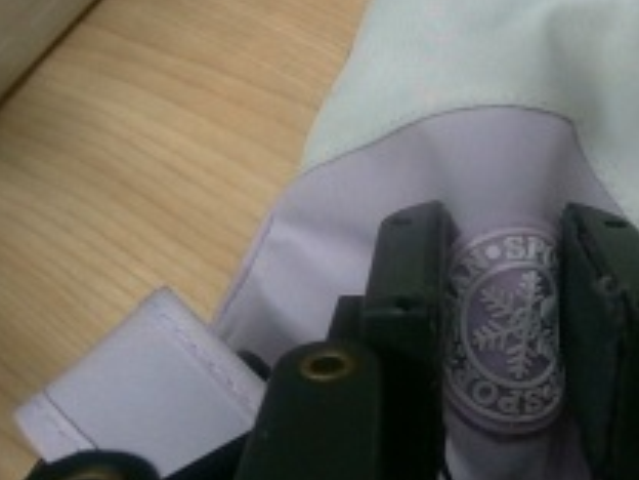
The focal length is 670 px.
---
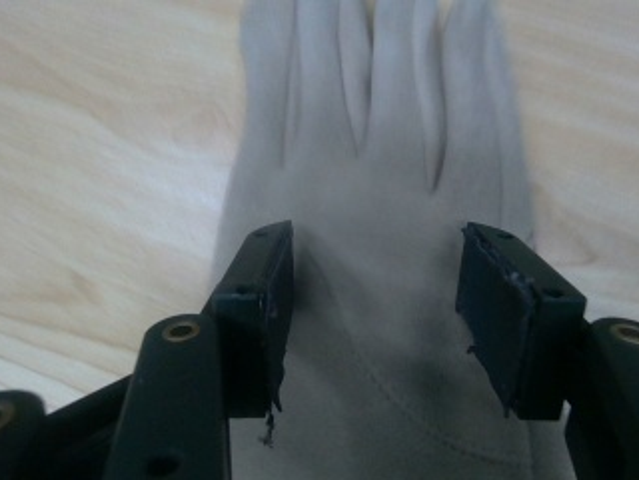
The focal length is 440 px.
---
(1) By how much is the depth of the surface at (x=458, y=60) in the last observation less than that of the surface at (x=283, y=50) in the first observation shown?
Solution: 80 mm
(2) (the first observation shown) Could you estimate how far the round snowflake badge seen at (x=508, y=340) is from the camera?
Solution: ~93 mm
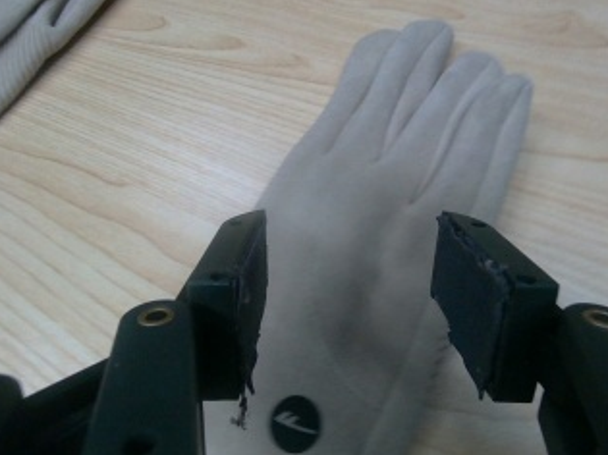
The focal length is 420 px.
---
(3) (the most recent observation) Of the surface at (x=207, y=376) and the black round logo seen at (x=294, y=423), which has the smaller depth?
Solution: the surface at (x=207, y=376)
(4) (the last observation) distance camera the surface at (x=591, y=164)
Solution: ~161 mm
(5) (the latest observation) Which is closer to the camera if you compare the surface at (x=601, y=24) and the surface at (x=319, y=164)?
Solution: the surface at (x=319, y=164)
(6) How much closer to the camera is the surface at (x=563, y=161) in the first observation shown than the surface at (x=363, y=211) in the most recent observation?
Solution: 50 mm
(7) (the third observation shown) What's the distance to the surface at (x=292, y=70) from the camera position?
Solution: ~203 mm
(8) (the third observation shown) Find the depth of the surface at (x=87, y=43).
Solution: ~231 mm
